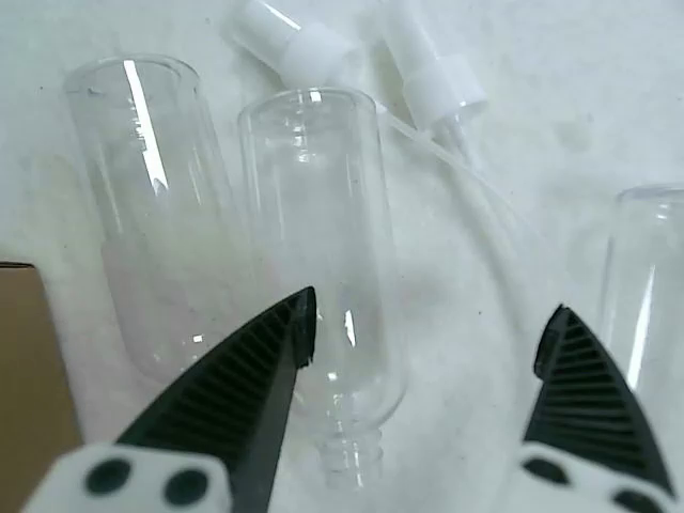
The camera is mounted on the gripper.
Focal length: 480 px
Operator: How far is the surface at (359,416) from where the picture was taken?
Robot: 164 mm
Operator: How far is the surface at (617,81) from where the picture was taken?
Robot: 160 mm
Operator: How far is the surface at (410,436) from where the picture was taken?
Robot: 162 mm
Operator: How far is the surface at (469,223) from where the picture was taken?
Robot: 163 mm
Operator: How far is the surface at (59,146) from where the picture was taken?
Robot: 178 mm
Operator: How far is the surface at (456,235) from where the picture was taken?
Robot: 163 mm
